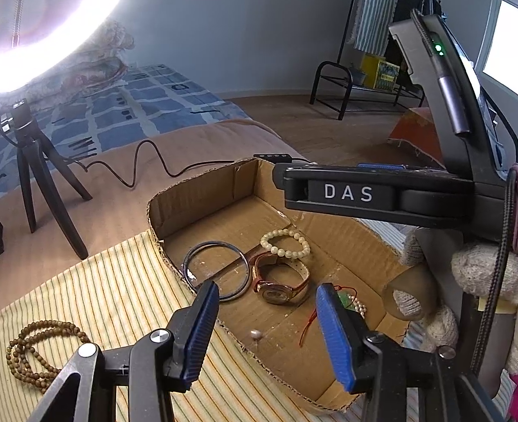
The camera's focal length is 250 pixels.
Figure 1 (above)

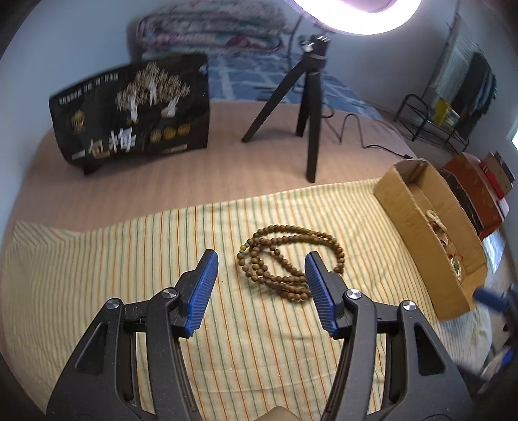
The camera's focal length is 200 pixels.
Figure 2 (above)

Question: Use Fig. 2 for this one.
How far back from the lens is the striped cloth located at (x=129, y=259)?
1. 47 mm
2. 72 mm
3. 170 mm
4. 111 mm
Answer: 3. 170 mm

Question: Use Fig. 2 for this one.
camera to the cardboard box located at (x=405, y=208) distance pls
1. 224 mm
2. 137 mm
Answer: 1. 224 mm

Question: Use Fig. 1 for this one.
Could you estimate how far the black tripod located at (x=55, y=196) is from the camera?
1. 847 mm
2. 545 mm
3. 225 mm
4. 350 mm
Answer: 3. 225 mm

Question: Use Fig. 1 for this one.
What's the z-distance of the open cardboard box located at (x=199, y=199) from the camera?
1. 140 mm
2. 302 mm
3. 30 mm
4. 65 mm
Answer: 2. 302 mm

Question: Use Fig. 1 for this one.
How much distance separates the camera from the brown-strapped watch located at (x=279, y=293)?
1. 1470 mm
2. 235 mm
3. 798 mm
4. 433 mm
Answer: 2. 235 mm

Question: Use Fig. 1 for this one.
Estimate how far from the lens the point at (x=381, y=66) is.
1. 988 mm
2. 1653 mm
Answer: 2. 1653 mm

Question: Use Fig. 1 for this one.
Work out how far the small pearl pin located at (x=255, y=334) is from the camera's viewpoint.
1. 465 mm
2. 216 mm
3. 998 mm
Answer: 2. 216 mm

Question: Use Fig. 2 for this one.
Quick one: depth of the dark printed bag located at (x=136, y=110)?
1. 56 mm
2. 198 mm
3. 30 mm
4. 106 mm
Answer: 2. 198 mm

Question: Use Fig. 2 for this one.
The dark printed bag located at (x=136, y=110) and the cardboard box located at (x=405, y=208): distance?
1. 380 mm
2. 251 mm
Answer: 1. 380 mm

